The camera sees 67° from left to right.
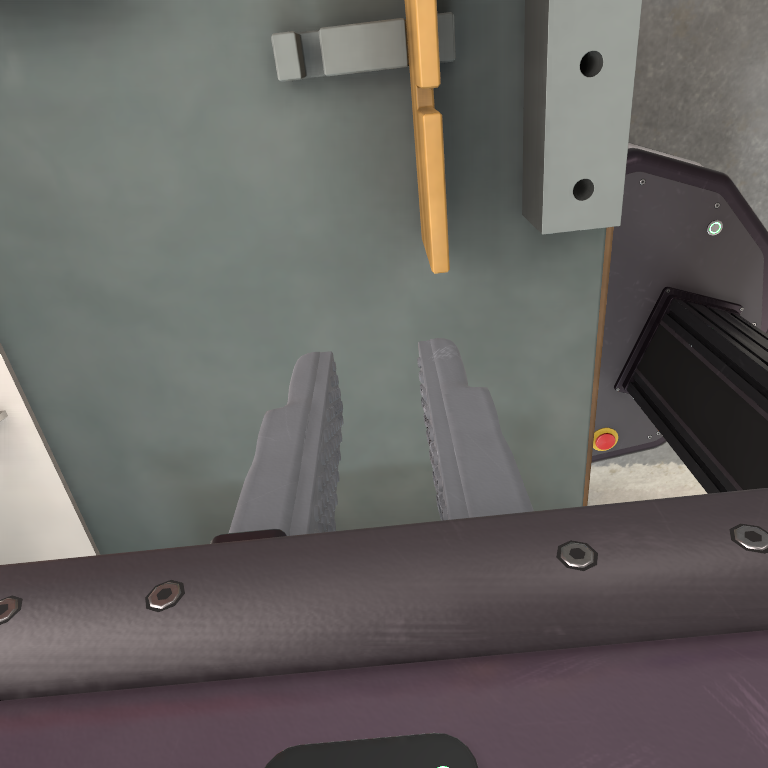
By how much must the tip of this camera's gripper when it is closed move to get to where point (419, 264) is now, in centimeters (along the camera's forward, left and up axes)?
(7.6, -1.6, 4.8)

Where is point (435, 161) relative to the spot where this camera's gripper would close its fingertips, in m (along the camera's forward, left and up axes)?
(0.012, -0.017, 0.066)

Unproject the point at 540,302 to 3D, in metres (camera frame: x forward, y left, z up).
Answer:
(0.250, -0.068, 0.035)

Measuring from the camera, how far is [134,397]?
0.268 m

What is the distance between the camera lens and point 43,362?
0.847ft

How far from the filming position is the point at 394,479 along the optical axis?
11.62 inches

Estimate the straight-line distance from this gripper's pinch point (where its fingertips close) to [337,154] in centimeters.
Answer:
10.2

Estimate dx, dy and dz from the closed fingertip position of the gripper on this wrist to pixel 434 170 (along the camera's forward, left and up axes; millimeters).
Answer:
(14, -17, 64)

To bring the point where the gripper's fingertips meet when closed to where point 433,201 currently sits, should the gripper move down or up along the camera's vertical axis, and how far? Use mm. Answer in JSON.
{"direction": "up", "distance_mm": 56}

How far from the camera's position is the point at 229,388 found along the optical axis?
0.267 meters

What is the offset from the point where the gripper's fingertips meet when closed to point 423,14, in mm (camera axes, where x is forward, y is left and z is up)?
(-6, -12, 99)

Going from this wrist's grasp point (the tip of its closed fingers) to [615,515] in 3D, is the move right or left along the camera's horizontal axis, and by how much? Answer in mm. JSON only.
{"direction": "right", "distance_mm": 31}

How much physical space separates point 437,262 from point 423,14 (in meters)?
0.070

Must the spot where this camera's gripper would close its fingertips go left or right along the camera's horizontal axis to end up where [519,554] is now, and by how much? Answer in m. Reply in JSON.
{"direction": "right", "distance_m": 0.018}

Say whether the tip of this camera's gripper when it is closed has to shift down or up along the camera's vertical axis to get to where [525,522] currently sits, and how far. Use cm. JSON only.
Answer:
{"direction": "down", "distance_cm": 2.0}

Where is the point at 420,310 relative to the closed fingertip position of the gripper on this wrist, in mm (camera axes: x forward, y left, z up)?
(86, -17, 30)

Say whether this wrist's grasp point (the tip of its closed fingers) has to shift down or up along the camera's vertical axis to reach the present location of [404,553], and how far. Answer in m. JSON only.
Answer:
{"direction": "down", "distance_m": 0.023}

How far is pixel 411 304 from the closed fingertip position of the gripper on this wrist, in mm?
92

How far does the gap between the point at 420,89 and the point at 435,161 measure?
0.096ft
